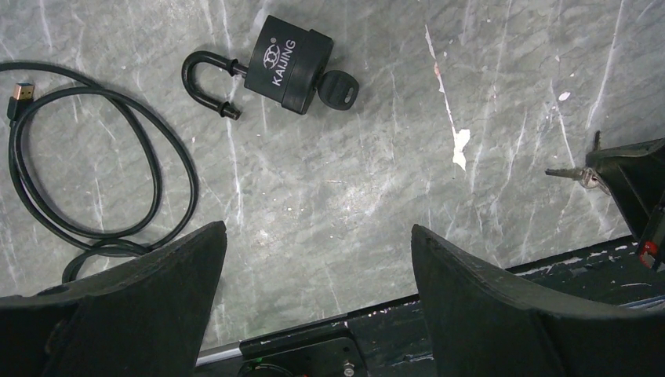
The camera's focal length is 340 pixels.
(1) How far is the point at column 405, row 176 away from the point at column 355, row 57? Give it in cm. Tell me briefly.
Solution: About 10.2 cm.
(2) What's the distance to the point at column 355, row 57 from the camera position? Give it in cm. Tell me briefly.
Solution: Looks like 25.5 cm.
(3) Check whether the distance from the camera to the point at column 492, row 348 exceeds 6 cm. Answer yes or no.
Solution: Yes
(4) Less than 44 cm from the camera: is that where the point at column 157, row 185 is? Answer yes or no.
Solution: Yes
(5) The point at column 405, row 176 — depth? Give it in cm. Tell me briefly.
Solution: Around 28.1 cm.
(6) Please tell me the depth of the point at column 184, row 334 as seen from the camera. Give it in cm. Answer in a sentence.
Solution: I'd say 10.8 cm.
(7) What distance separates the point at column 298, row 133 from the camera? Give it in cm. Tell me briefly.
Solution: Somewhere near 27.5 cm.
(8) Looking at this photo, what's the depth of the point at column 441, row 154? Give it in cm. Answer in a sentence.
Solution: It's about 27.4 cm away.
